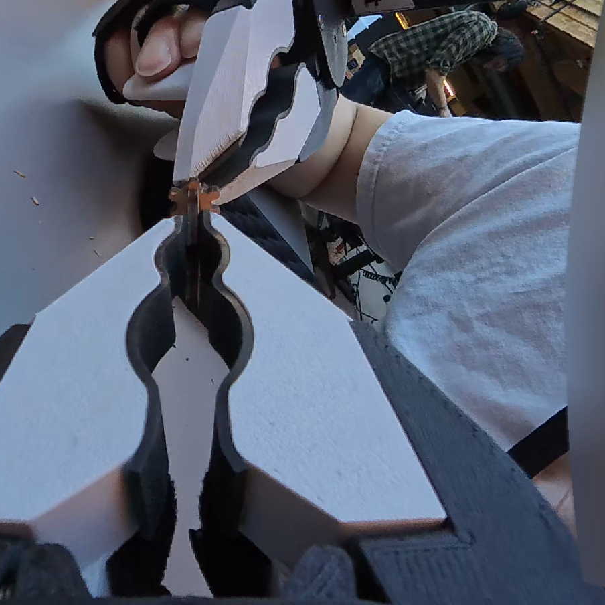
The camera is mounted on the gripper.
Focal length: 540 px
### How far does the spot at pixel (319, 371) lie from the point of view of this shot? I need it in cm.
8.8

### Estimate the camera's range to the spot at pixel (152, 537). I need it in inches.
6.2

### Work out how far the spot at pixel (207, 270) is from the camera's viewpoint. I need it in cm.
12.3

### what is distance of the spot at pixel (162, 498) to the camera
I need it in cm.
16.0

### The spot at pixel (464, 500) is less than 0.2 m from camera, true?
yes

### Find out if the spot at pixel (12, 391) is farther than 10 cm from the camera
no

